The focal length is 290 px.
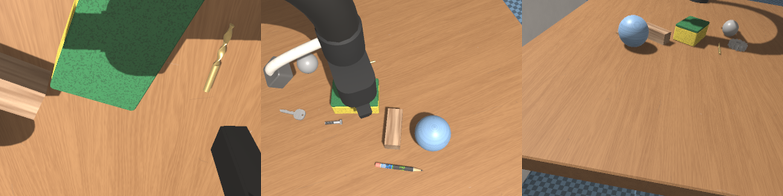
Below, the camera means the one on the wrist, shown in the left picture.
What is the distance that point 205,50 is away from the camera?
0.706 feet

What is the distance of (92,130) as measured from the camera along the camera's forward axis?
10.49 inches

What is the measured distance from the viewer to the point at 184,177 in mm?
326

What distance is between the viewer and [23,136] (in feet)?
0.87

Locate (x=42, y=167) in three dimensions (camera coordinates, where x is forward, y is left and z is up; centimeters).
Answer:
(30.0, 9.2, -7.2)

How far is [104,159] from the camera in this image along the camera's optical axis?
0.30 meters

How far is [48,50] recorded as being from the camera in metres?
0.21

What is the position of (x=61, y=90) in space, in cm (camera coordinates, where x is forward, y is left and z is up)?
(18.0, 4.3, 0.5)

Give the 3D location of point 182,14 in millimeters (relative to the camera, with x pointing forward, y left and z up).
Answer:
(151, -26, 42)

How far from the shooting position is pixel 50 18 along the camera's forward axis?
0.19m

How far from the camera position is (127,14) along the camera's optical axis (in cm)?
14.9

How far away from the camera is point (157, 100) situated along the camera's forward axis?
0.25 meters
